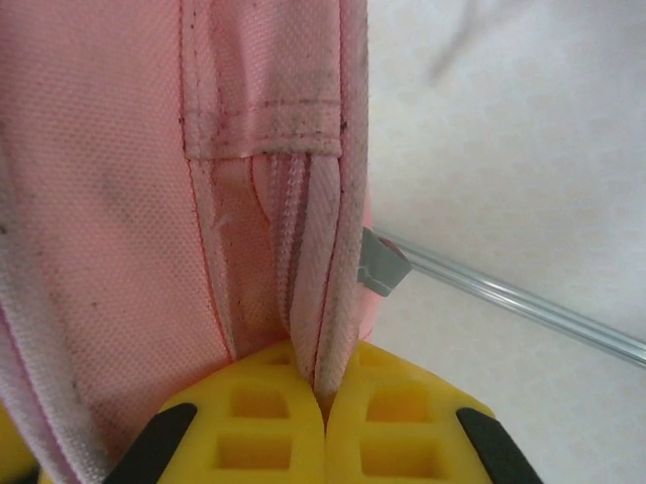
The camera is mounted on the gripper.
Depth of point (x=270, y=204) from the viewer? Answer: About 7.5 centimeters
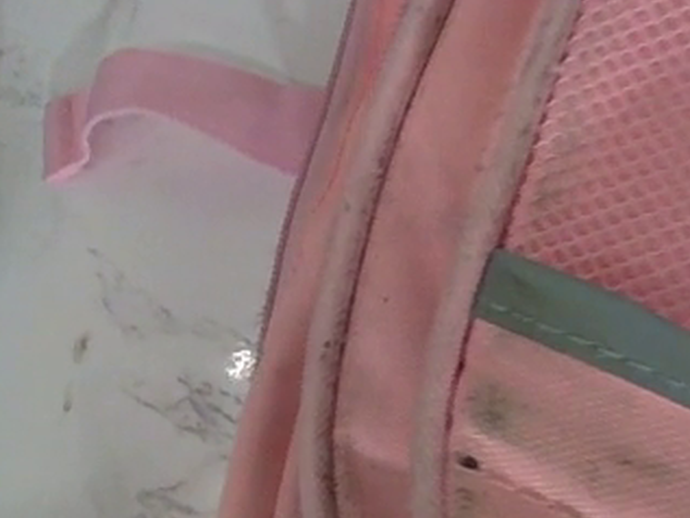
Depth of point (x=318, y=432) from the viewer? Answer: About 11.7 centimeters
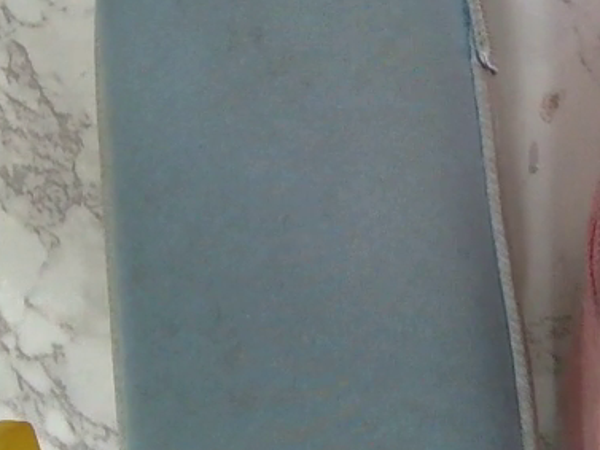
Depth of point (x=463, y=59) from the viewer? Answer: About 11.9 centimeters
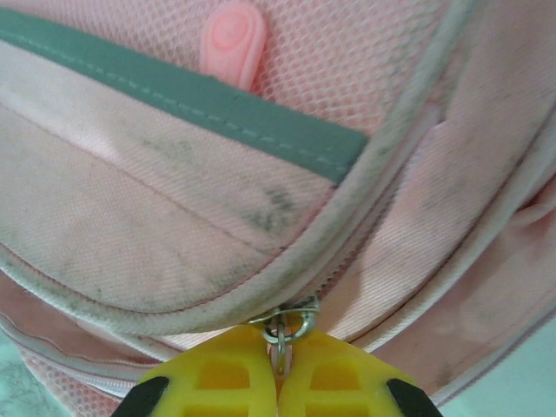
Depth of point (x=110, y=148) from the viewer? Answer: About 8.5 centimeters
